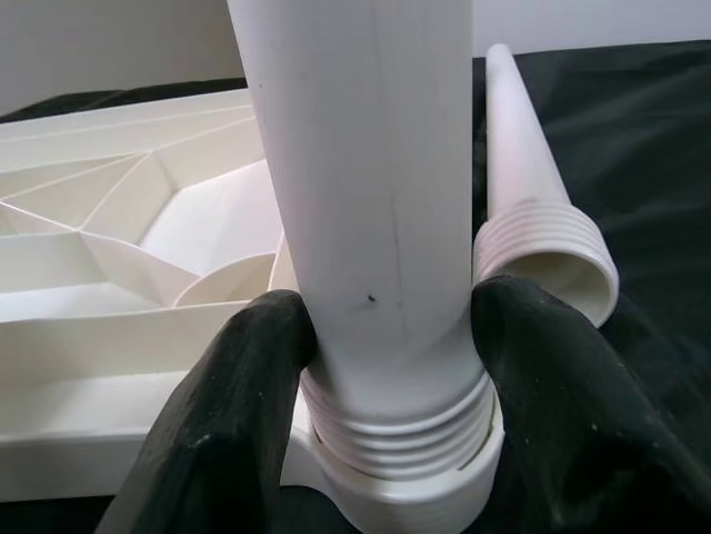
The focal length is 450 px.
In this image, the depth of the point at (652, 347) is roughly 16 centimetres.
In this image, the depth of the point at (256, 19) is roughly 7 centimetres.
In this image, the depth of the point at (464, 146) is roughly 8 centimetres.
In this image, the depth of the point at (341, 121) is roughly 7 centimetres.
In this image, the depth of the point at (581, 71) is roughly 45 centimetres.
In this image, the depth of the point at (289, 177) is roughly 8 centimetres.
